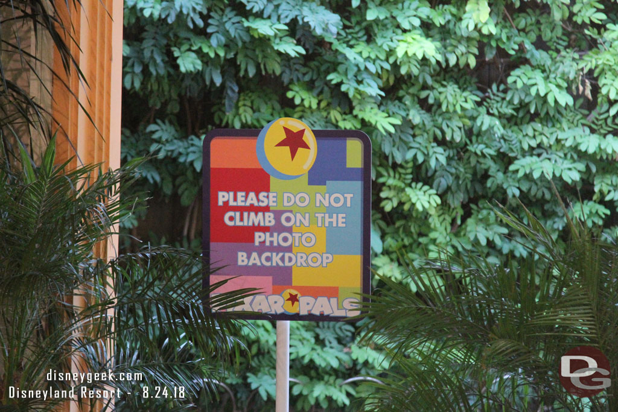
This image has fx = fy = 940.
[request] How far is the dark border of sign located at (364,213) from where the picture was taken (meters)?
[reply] Maybe 2.523 m.
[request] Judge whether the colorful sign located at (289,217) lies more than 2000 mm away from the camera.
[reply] Yes.
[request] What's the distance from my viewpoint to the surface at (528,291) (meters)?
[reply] I'd say 2.243 m.
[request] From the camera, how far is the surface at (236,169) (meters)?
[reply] 2.566 m, roughly.
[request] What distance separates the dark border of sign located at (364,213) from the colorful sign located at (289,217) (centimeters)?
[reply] Roughly 20.1 cm in a straight line.
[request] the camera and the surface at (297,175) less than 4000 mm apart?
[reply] Yes.
